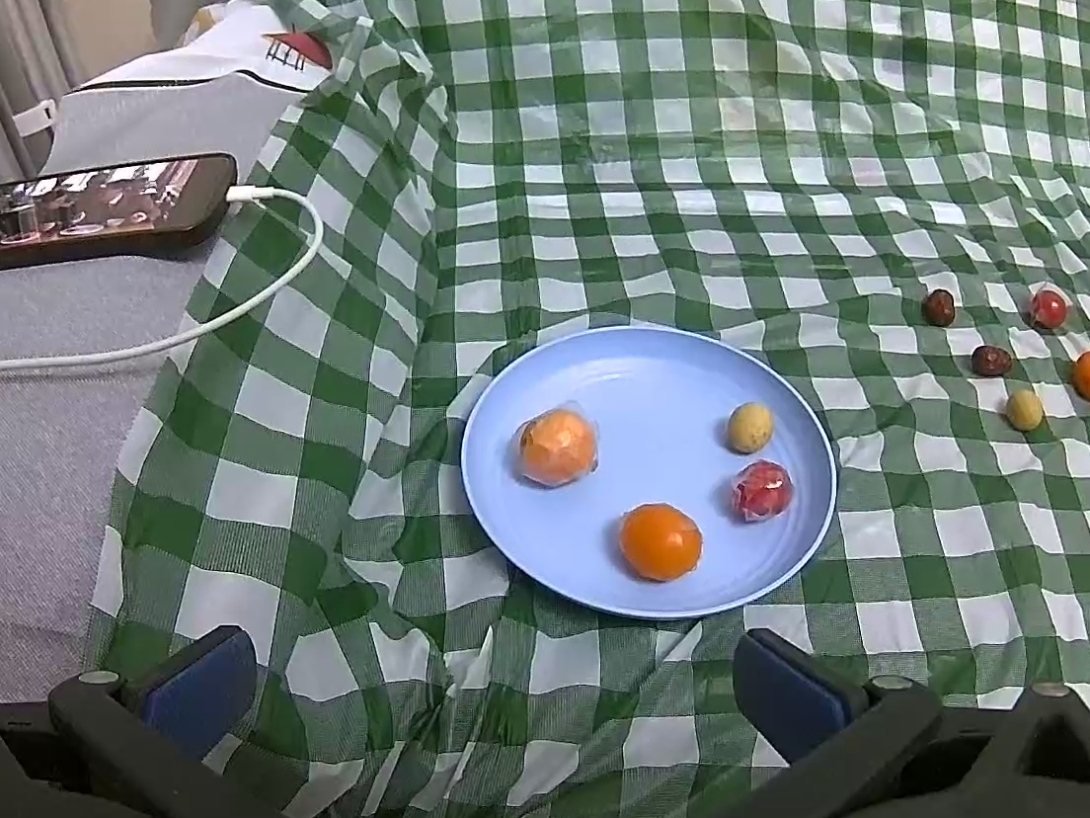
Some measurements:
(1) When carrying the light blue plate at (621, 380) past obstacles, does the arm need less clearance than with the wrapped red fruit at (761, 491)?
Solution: no
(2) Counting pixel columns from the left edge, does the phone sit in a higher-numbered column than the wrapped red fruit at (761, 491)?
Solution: no
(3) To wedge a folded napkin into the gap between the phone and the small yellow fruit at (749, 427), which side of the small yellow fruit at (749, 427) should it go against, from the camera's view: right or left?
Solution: left
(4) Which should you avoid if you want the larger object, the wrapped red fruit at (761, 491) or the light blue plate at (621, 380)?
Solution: the wrapped red fruit
